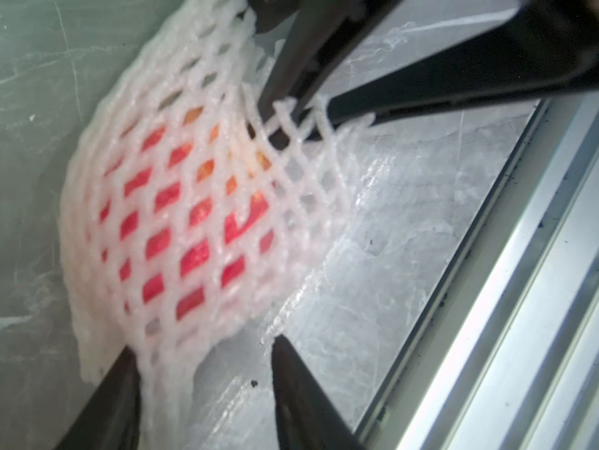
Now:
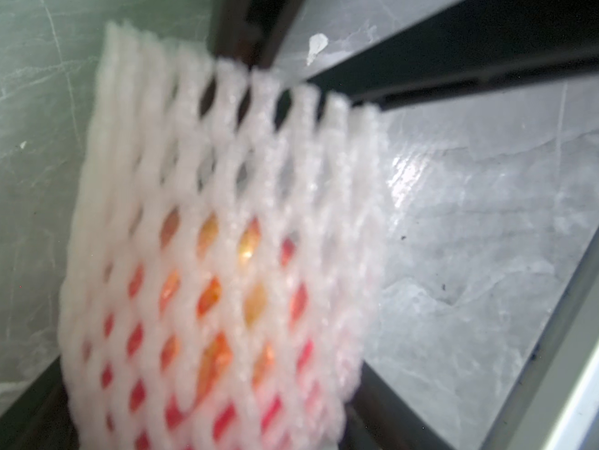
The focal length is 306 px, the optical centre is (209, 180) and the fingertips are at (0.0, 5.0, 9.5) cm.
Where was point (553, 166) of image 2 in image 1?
[455, 152]
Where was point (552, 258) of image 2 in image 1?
[451, 221]
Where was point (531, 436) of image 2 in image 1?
[432, 359]
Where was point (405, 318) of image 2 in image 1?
[340, 265]
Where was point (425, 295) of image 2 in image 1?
[357, 248]
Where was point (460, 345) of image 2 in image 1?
[381, 286]
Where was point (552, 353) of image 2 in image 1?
[453, 300]
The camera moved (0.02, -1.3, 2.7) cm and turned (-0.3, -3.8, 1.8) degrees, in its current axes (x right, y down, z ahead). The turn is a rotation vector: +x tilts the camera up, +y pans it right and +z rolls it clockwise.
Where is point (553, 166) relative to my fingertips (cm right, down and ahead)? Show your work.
Match in image 1: (455, 152)
Lens distortion: small
Without the rotation = (455, 152) rotated by (0.3, 3.8, -1.8) degrees = (489, 140)
Shift in x = 489 - 553 = -64 px
Pixels from centre = 489 - 209 = 280 px
Depth = (focal length * move right - pixels from centre * move ahead) / shift = (306 * 0.02 - 280 * 2.7) / (-64) = (6.12 - 756) / (-64) = -749.88 / (-64) = 11.7 cm
Right of the camera = (x - centre x) * depth / focal length = (553 - 209) * 11.7 / 306 = 13.2 cm
Down from the camera = (y - centre y) * depth / focal length = (166 - 180) * 11.7 / 306 = -0.5 cm
Offset = (right, down, depth) - fingertips = (13.2, -0.5, 11.7) - (0.0, 5.0, 9.5) = (13.2, -5.5, 2.2) cm
Would the fingertips close on that exact spot? no
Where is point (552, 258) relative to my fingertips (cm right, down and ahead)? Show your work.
Match in image 1: (451, 221)
Lens distortion: small
Without the rotation = (451, 221) rotated by (0.3, 3.8, -1.8) degrees = (487, 213)
Shift in x = 487 - 552 = -65 px
Pixels from centre = 487 - 209 = 278 px
Depth = (focal length * move right - pixels from centre * move ahead) / shift = (306 * 0.02 - 278 * 2.7) / (-65) = (6.12 - 750.6) / (-65) = -744.48 / (-65) = 11.5 cm
Right of the camera = (x - centre x) * depth / focal length = (552 - 209) * 11.5 / 306 = 12.9 cm
Down from the camera = (y - centre y) * depth / focal length = (258 - 180) * 11.5 / 306 = 2.9 cm
Offset = (right, down, depth) - fingertips = (12.9, 2.9, 11.5) - (0.0, 5.0, 9.5) = (12.9, -2.1, 2.0) cm
Would the fingertips close on that exact spot? no
